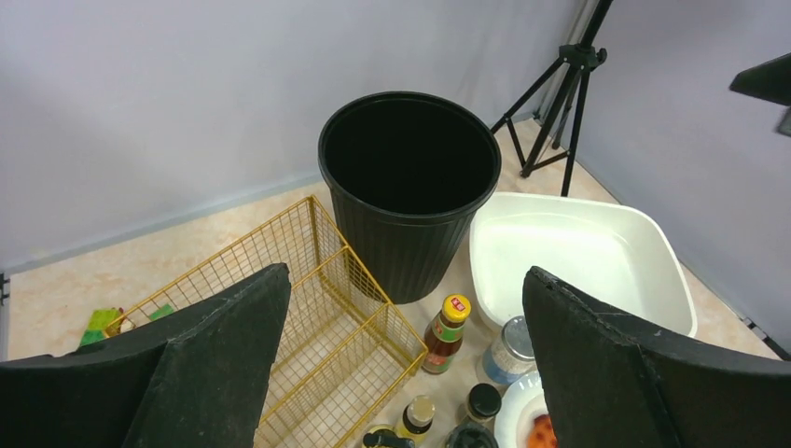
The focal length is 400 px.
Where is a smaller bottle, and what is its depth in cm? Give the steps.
Position in the image: (413, 425)
Opposite edges: (404, 411), (430, 425)
Size in pixels = sqrt((430 - 404)^2 + (425 - 411)^2) = 30 px
Physical size: about 3.3 cm
Depth = focal length * physical size / size in pixels = 400 * 3.3 / 30 = 44.0 cm
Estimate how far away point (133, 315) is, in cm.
62.4
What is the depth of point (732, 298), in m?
0.782
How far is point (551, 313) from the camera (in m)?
0.118
